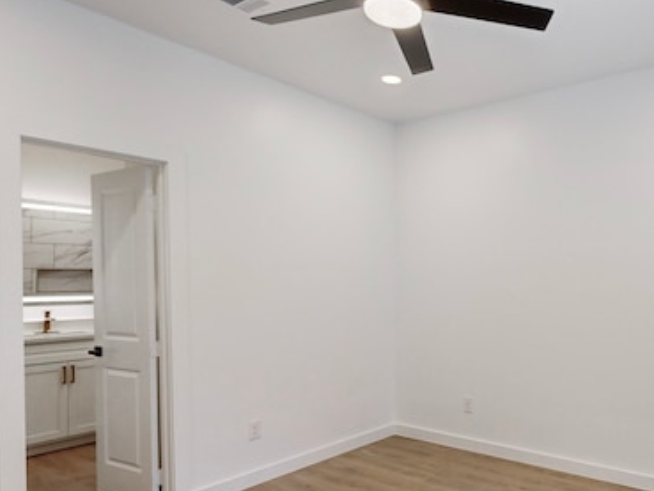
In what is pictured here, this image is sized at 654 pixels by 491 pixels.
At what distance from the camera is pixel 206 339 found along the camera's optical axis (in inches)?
141

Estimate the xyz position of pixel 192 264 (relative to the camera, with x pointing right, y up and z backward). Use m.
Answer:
(-0.82, -0.13, -3.56)

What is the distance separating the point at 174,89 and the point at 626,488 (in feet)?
12.9

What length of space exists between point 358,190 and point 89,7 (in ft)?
7.52

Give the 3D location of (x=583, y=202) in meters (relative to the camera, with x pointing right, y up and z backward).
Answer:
(1.88, 0.31, -3.75)

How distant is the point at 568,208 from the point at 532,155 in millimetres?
522

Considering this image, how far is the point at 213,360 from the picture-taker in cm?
362

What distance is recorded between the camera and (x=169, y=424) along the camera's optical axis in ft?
11.1

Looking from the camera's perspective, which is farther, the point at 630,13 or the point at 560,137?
the point at 560,137

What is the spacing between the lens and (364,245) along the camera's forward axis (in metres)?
4.73

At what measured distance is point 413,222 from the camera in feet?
16.0

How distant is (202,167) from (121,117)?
0.55 meters

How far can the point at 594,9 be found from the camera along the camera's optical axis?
2814 millimetres

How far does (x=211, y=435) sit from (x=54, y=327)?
3.14m

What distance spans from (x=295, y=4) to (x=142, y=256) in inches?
69.4

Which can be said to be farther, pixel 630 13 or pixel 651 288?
pixel 651 288

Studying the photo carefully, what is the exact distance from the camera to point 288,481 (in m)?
3.81

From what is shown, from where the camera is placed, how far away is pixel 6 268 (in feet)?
9.30

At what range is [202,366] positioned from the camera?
140 inches

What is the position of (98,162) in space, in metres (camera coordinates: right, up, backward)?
(-2.06, 0.75, -5.41)

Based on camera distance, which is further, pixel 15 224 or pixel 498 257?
pixel 498 257

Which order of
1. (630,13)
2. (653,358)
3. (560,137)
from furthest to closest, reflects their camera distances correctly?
(560,137), (653,358), (630,13)

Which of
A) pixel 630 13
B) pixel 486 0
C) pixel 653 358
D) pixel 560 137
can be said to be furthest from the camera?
pixel 560 137
